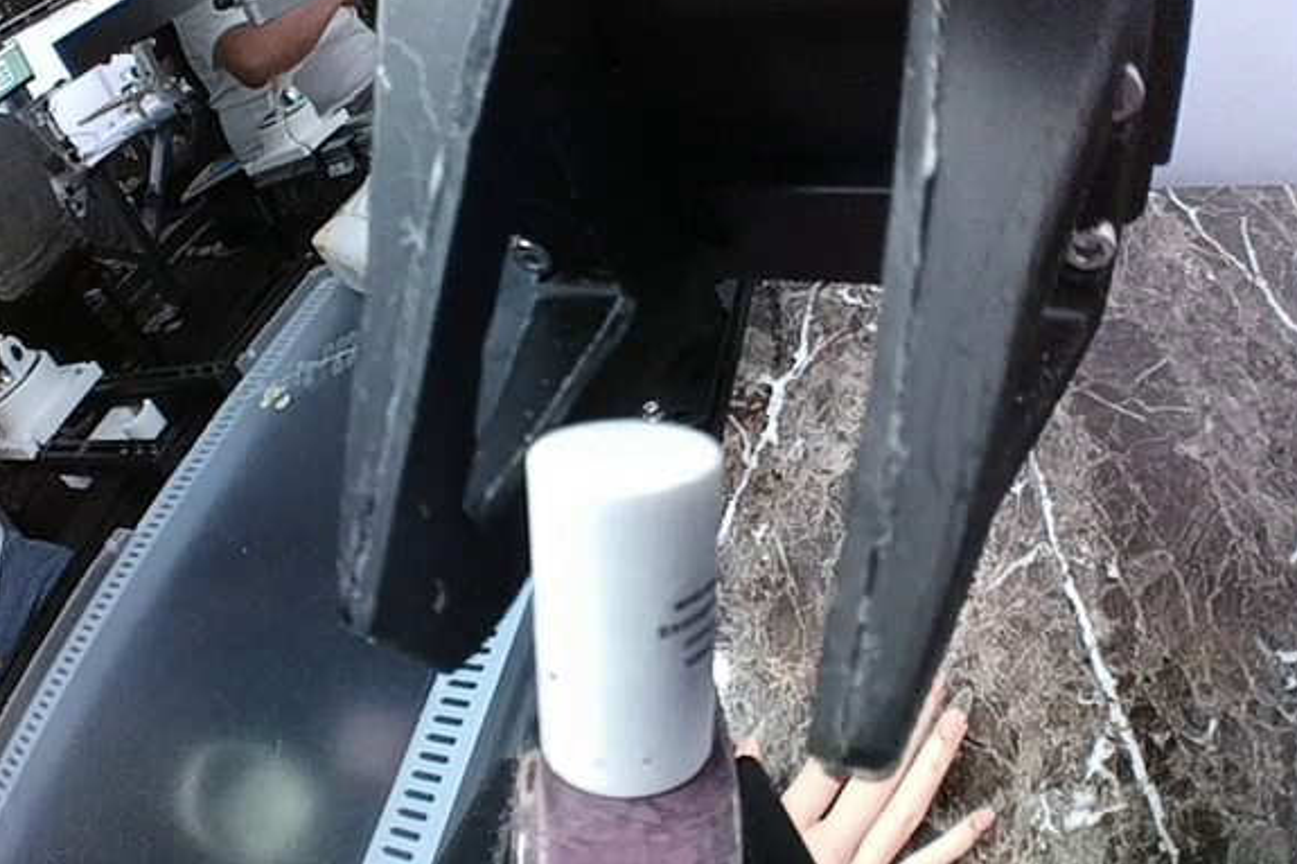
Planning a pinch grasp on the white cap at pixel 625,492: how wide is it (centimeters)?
1.5 centimeters wide.
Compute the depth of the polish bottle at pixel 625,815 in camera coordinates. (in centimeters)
6.1 centimeters from the camera.
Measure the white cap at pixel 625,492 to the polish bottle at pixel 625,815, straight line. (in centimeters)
~3.0 centimeters
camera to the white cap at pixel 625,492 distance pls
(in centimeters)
I'd estimate 5.5 centimeters.
